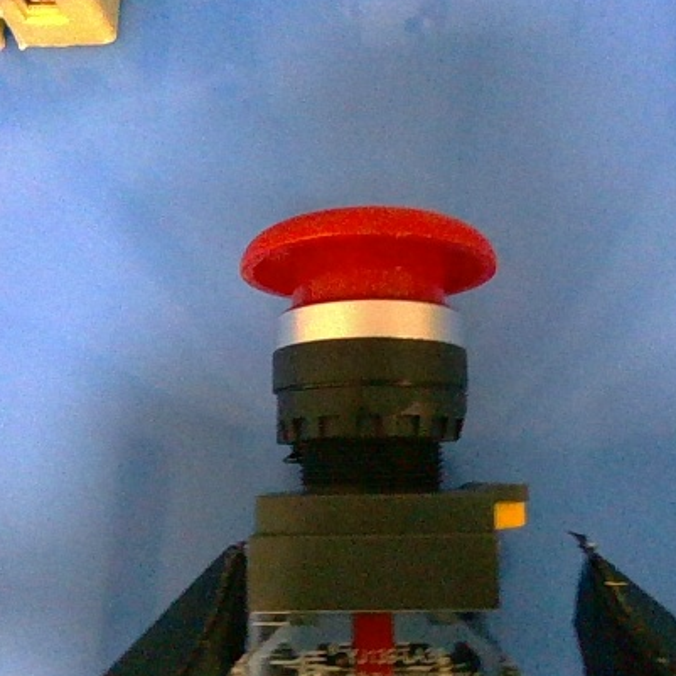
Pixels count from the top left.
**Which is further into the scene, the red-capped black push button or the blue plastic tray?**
the blue plastic tray

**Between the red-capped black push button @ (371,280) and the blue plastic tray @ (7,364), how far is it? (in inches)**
approx. 3.0 in

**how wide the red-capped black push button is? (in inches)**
approx. 0.5 in

